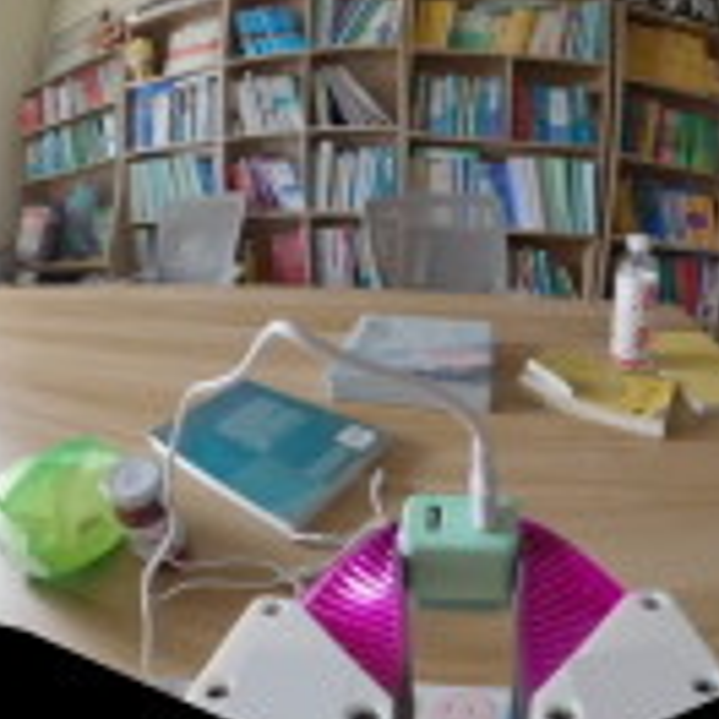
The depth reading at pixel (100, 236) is 230 cm.
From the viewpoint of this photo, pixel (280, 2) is 172 cm away.
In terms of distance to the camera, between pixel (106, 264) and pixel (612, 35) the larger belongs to pixel (106, 264).
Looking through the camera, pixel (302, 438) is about 53 cm away.
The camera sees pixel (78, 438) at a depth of 42 cm.
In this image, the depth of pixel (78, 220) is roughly 233 cm.
